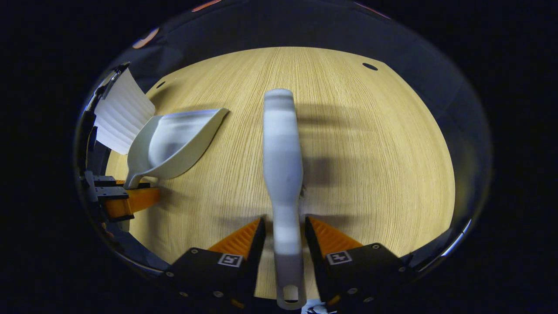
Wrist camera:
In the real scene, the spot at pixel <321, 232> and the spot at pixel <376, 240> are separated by 10 centimeters, point to point.
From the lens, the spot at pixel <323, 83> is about 22 centimeters away.
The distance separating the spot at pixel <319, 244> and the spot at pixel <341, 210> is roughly 7 centimeters.
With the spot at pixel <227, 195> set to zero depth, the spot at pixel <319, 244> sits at -8 centimeters.
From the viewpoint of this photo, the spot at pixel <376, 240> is 12 centimeters away.
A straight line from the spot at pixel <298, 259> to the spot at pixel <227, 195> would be 12 centimeters long.
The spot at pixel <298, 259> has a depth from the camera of 9 centimeters.
